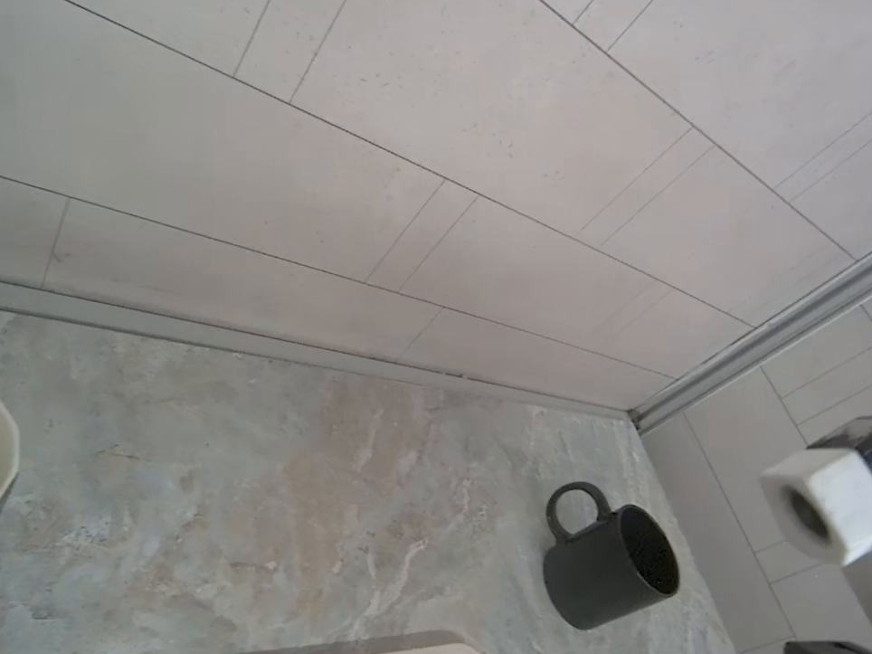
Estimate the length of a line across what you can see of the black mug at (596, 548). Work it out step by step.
Actual size ≈ 11.7 cm
Endpoints: (543, 570), (658, 525)
Apparent size = √((658 - 543)² + (570 - 525)²) = 123 px
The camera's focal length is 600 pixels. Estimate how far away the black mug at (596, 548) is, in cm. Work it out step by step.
Distance = focal length · actual size / apparent size = 600 · 11.7 / 123 = 57.1 cm
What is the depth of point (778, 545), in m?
0.779
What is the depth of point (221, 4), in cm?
33.5
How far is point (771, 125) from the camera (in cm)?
51.8
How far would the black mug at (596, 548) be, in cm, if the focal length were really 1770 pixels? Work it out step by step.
Distance = focal length · actual size / apparent size = 1770 · 11.7 / 123 = 168.4 cm
